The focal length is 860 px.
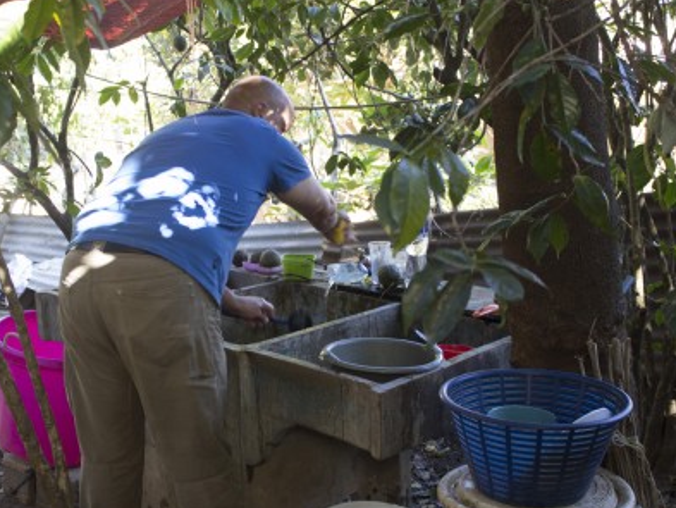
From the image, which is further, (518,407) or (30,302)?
(30,302)

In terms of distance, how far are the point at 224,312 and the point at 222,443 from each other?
612 millimetres

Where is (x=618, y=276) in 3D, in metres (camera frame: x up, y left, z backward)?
(-0.06, -0.77, -2.40)

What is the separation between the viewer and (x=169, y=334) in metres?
2.43

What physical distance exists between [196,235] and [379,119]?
5.64ft

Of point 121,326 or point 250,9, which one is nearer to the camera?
point 121,326

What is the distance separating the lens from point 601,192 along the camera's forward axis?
5.93 ft

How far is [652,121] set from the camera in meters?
1.73

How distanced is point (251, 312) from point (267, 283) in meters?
0.80

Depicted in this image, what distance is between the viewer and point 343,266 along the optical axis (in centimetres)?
407

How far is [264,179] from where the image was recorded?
2.72 m

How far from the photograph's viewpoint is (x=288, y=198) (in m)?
2.81

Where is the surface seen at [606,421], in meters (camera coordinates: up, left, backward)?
(-0.37, -0.60, -1.94)

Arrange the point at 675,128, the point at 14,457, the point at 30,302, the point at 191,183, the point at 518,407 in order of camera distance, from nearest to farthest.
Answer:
the point at 675,128 → the point at 518,407 → the point at 191,183 → the point at 14,457 → the point at 30,302

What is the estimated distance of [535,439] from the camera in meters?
1.95

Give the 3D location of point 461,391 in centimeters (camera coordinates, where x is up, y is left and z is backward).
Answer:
(-36, -32, -223)

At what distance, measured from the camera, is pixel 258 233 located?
8156 millimetres

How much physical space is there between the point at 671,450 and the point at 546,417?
162 centimetres

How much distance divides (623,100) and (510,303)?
2.36 ft

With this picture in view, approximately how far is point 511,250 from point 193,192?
3.09 ft

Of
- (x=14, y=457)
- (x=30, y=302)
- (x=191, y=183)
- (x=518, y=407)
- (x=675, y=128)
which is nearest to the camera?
(x=675, y=128)

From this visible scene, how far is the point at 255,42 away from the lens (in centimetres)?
409
